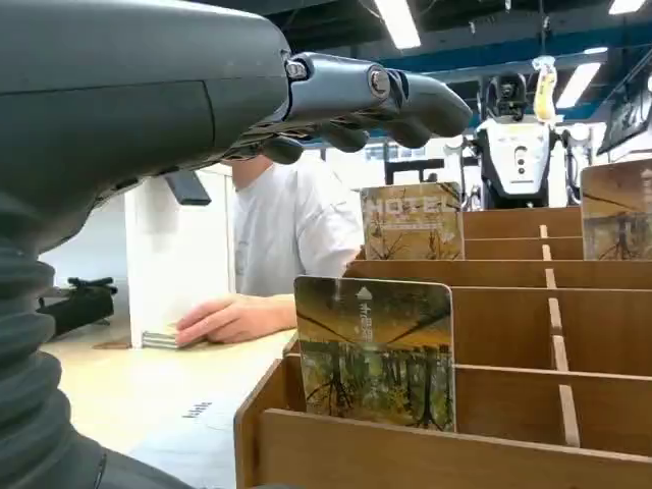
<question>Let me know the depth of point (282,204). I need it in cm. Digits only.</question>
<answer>72.1</answer>
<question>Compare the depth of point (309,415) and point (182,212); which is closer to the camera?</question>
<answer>point (309,415)</answer>
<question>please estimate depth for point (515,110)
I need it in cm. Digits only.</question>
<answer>186.3</answer>
